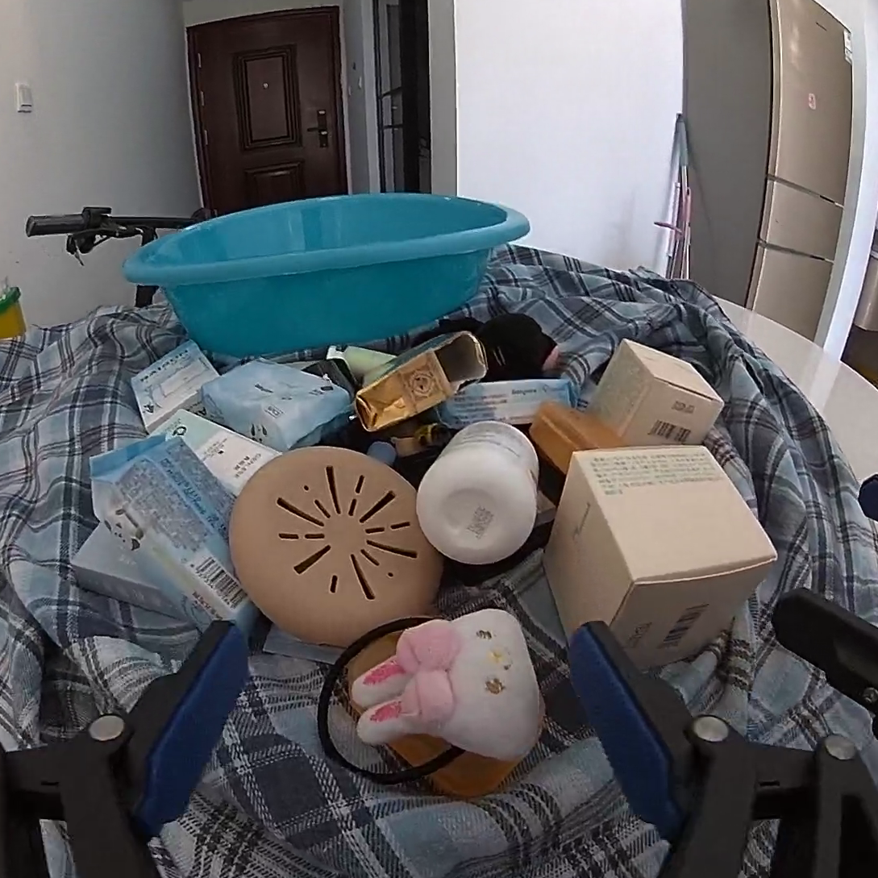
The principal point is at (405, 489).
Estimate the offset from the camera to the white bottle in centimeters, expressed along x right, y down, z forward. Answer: [2.2, -0.1, 15.1]
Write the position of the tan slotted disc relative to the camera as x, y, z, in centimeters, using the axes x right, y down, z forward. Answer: [-2.8, 1.9, 17.4]
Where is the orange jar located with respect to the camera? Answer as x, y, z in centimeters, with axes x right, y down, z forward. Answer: [1.9, 7.9, 12.7]
